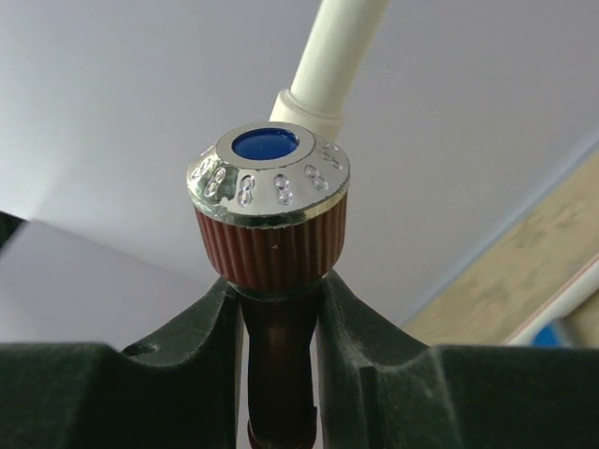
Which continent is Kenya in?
Africa

So how far away from us is the ribbed knob at 270,218 in this picture (mm)? Answer in JSON.
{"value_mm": 85}

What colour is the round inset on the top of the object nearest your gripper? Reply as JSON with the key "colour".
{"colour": "blue"}

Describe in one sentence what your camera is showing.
A reddish-brown ribbed knob with a shiny metal top sits upright between dark gripper fingers, with a white tube behind it and a blurred pale grey and tan background.

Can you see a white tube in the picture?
Yes, near the top.

